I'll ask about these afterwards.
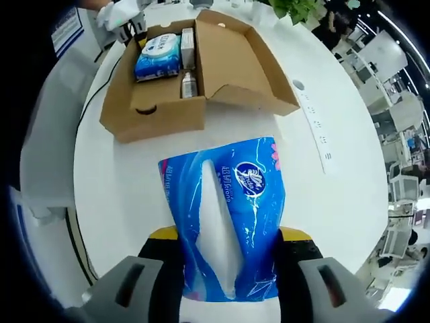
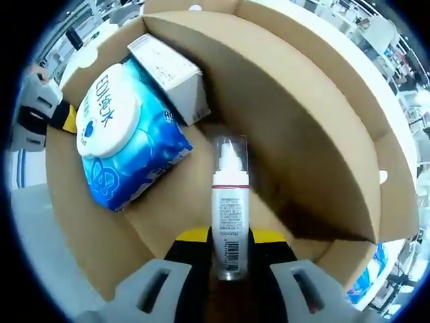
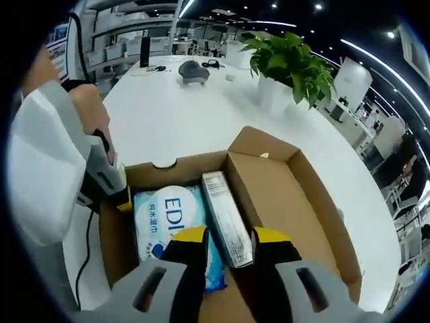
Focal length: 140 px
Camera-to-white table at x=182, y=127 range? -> The estimated depth of the white table at x=182, y=127 from the camera is 32 cm.
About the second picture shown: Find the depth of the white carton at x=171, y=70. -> From the look of it, the white carton at x=171, y=70 is 7 cm from the camera.
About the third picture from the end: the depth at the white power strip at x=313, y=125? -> Seen from the camera, the white power strip at x=313, y=125 lies at a depth of 29 cm.
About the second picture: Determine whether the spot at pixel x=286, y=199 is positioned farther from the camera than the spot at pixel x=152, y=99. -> yes
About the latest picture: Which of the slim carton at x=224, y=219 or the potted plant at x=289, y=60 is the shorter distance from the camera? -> Looking at the slim carton at x=224, y=219 and the potted plant at x=289, y=60, the camera sits closer to the slim carton.
